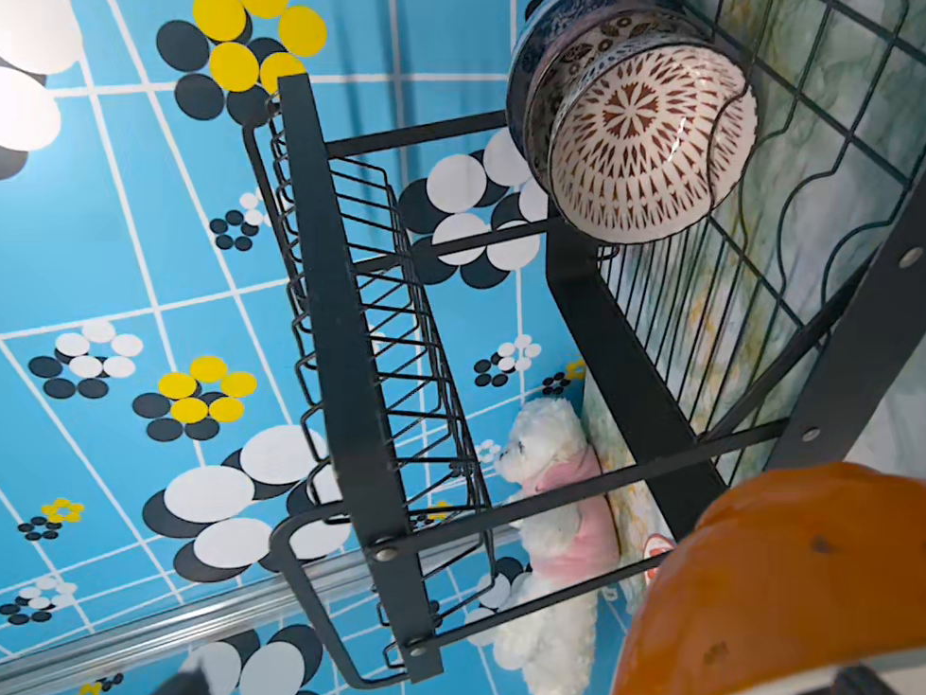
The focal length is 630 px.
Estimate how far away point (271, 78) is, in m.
0.474
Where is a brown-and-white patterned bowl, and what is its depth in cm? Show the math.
Location: (651, 136)
Endpoints: (562, 106), (740, 175)
Span in the image = √((740 − 562)² + (175 − 106)²) = 191 px
Physical span ≈ 10.7 cm
Depth = focal length × physical span ÷ span in the image = 630 × 10.7 ÷ 191 = 35.3 cm
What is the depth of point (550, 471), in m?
0.716
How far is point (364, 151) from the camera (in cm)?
41.1
